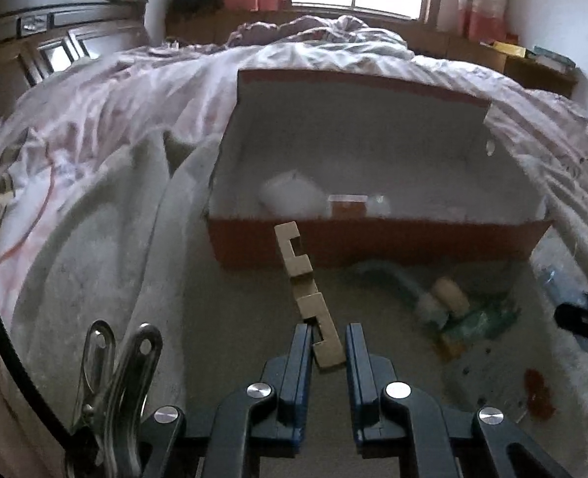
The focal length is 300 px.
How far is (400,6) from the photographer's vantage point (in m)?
2.134

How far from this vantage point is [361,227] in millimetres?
183

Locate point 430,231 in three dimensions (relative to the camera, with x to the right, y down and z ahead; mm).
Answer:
(90, -6, 186)

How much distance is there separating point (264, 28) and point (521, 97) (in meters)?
0.939

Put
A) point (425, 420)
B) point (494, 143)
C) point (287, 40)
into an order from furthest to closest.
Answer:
1. point (287, 40)
2. point (494, 143)
3. point (425, 420)

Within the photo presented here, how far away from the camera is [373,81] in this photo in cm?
26.5

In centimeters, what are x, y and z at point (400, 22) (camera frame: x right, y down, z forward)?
(82.8, -185.4, 197.0)

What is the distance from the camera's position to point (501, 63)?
1724 millimetres

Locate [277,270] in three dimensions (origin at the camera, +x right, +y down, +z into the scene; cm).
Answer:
(-1.2, 2.2, 21.3)

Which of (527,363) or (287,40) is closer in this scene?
(527,363)

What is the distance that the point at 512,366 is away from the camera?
0.157m

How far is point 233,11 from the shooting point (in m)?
1.830

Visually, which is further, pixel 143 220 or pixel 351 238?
pixel 143 220

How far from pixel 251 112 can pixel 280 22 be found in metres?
2.277

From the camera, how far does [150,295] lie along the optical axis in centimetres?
16.5

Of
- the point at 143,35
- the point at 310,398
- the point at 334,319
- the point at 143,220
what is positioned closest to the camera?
the point at 310,398

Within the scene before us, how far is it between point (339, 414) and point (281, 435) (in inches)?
4.01

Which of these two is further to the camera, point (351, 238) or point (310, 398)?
point (351, 238)

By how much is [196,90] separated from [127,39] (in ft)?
4.443

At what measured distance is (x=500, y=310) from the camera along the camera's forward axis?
178mm

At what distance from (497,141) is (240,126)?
281 mm

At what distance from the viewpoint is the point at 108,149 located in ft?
1.292

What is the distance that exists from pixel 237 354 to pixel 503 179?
12.03 inches
